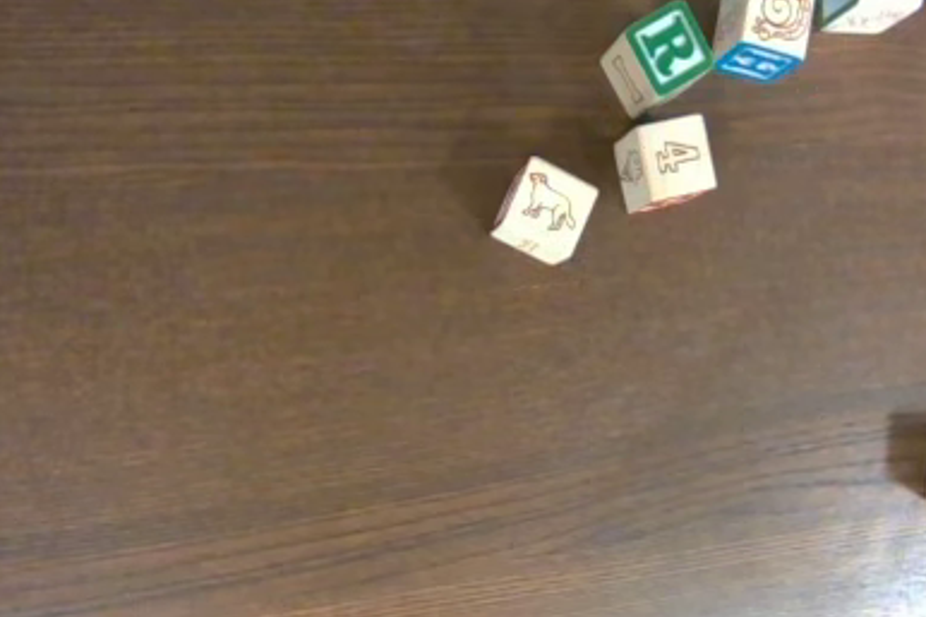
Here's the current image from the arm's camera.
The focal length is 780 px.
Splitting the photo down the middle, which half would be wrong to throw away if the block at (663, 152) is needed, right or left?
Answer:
Right.
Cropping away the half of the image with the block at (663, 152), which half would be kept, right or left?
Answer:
Left.
